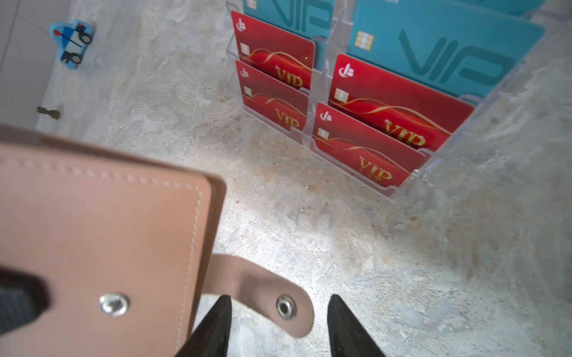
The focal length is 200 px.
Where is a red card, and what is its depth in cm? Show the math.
Position in the image: (418, 114)
Endpoints: (332, 82), (454, 130)
Span in pixels = √((454 − 332)² + (130 − 82)²) = 131 px
Physical span ≈ 8.5 cm
Depth = focal length × physical span / span in pixels = 200 × 8.5 / 131 = 13.0 cm
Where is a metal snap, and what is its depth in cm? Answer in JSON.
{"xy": [114, 303], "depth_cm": 7.0}
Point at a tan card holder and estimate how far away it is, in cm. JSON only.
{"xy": [110, 220], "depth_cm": 6.0}
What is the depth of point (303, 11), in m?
0.143
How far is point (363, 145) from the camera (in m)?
0.162
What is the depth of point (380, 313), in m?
0.180
